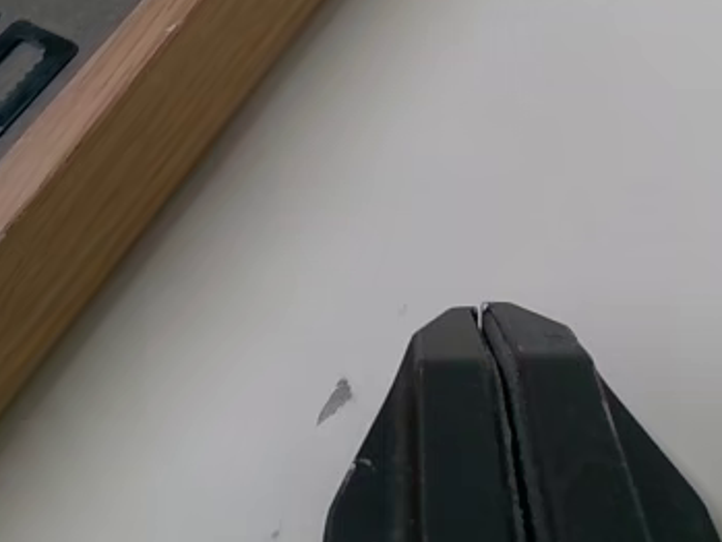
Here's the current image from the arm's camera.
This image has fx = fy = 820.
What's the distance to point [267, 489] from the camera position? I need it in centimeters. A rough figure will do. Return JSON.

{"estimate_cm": 11}

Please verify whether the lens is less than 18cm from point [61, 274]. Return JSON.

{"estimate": true}

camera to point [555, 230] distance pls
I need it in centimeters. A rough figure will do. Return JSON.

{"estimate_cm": 11}

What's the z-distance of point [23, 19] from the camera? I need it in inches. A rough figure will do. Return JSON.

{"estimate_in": 5}

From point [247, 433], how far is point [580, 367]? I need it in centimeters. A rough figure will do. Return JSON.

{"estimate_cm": 5}

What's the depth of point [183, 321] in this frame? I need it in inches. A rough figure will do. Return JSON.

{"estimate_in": 5}

